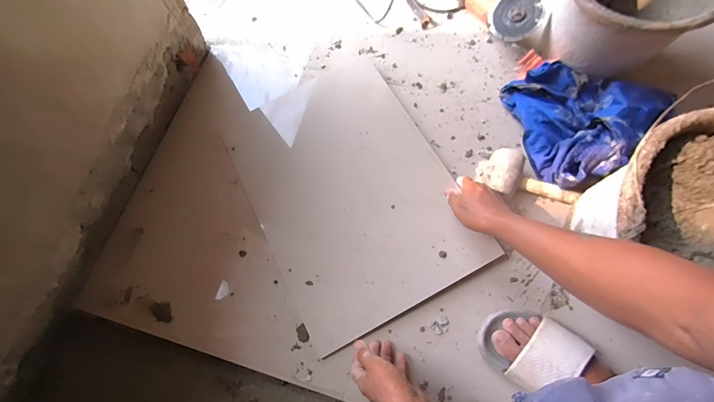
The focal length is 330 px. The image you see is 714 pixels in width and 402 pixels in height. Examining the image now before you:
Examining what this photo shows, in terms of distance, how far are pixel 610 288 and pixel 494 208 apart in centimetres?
18.1

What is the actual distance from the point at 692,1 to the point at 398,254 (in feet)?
2.209

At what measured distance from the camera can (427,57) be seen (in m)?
0.715

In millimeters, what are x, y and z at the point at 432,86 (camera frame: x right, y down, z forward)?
(161, -243, 691)

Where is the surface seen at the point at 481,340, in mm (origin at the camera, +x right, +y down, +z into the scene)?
(192, 216, 504)

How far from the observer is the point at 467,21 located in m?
0.739

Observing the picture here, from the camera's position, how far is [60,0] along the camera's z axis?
44.6 cm

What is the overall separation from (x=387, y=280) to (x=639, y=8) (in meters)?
0.749

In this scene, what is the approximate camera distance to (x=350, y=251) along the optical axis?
0.570 m

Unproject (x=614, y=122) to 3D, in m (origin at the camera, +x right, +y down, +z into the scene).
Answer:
(0.429, -0.130, 0.542)

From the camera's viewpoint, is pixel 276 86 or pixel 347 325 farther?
pixel 276 86

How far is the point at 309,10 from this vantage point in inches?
30.28

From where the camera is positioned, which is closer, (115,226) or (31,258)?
(31,258)

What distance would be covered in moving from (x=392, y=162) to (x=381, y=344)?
0.317 meters

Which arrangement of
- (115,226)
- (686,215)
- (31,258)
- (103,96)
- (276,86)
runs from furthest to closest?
(276,86) > (115,226) > (103,96) > (31,258) > (686,215)

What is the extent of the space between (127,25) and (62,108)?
0.178 metres

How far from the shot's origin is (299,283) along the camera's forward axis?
1.846ft

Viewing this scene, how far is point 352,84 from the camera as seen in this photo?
0.667 m

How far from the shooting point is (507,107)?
64.8cm

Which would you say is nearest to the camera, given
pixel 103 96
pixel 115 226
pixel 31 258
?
pixel 31 258

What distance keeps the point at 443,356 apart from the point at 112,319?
559 mm

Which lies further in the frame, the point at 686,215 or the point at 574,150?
the point at 574,150

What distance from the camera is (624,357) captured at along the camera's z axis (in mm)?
495
